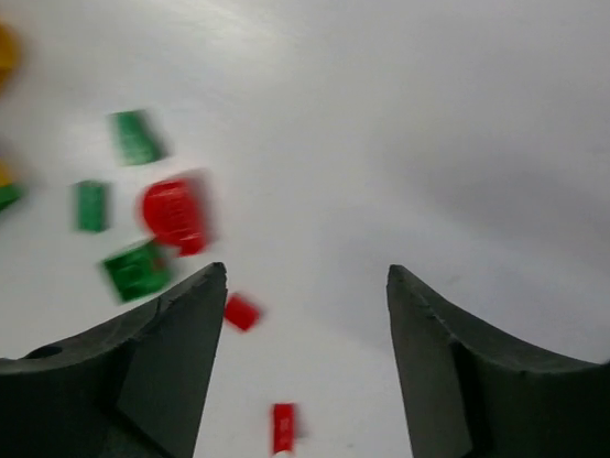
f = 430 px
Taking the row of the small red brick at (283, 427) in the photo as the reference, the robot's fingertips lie above it.
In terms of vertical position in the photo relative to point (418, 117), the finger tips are further down.
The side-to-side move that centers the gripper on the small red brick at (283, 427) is 0.021 m left.
